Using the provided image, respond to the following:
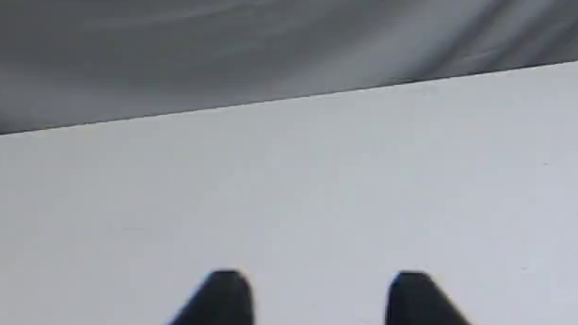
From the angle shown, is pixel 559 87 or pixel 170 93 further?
pixel 170 93

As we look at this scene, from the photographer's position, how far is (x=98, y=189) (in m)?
0.62

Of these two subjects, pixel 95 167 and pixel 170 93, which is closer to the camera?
pixel 95 167

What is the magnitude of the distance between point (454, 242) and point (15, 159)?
35.8cm

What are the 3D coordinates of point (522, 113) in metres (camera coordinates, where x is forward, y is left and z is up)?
(0.648, -0.179, 0.037)

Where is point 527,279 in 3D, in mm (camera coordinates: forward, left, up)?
(471, -131, -64)

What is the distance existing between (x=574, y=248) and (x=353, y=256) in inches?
5.02

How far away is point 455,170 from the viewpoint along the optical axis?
0.58 metres

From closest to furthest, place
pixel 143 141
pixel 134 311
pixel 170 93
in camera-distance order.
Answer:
pixel 134 311, pixel 143 141, pixel 170 93

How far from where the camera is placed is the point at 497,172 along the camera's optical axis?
1.890 feet

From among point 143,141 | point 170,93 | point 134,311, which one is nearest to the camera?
point 134,311

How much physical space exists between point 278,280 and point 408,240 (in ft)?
0.27

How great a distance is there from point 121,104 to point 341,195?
0.75 meters

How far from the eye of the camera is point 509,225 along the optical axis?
1.706 ft

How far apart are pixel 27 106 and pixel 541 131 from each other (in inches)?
32.80

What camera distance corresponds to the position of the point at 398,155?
614 millimetres

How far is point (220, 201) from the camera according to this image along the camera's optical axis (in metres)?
0.59

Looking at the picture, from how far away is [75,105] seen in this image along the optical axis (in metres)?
1.25

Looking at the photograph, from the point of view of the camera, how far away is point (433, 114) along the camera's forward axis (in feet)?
2.19

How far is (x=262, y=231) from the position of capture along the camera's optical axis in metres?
0.55

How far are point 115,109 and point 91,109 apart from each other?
0.03m

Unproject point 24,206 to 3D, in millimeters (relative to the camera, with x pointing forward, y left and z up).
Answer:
(610, 184, -31)

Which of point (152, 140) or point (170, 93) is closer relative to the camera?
point (152, 140)
